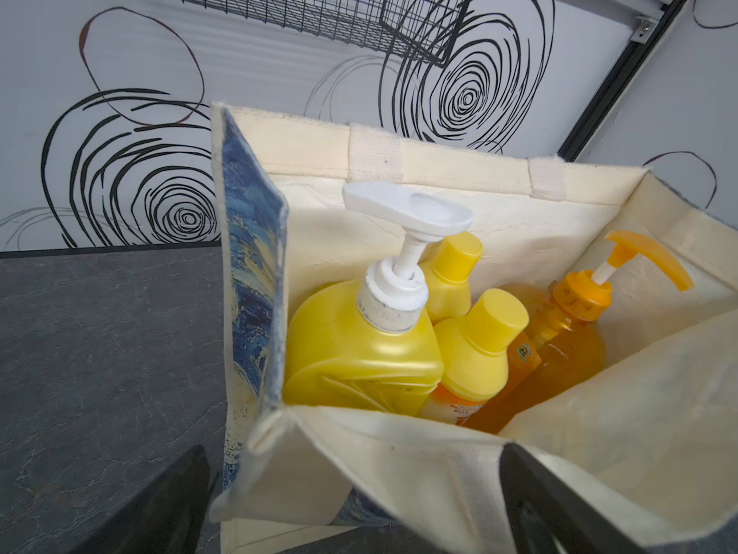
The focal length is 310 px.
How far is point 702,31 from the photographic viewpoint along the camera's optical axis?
1.762 feet

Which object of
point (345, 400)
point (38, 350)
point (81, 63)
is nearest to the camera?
point (345, 400)

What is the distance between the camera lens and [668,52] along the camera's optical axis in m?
0.575

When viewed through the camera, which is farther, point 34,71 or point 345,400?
point 34,71

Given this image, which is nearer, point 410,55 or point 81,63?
point 81,63

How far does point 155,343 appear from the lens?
1.149ft

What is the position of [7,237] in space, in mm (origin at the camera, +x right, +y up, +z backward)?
(-491, 50, -393)

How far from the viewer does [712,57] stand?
0.529 meters

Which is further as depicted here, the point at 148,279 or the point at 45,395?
the point at 148,279

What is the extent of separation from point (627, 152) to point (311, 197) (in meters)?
0.724

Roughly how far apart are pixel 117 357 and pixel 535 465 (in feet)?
1.335

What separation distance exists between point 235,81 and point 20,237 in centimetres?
35.7

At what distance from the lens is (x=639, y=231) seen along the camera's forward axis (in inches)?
10.64

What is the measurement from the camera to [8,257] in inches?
14.78

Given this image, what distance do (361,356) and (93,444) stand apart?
29.4 cm

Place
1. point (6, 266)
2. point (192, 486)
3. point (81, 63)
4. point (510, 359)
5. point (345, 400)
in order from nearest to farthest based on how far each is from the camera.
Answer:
point (192, 486) → point (345, 400) → point (510, 359) → point (81, 63) → point (6, 266)

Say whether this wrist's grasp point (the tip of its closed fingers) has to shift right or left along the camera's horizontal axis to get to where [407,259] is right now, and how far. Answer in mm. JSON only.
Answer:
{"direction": "right", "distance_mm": 23}

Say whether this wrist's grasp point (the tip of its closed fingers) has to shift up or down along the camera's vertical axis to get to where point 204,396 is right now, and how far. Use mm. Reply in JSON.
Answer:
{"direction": "down", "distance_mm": 70}

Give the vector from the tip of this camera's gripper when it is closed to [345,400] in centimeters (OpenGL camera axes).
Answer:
(-0.9, -1.4, -7.9)

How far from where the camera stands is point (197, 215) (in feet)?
1.599

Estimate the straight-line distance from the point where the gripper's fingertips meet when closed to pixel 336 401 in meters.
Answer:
0.081

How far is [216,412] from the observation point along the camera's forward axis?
318 millimetres

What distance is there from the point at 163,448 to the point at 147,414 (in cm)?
3.9

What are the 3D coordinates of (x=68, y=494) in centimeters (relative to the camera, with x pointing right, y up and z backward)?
(-25.3, -17.1, -24.4)

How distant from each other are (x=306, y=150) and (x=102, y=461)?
316 mm

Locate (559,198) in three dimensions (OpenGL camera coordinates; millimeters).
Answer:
(159, 61, -270)

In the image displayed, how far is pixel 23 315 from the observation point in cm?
33.0
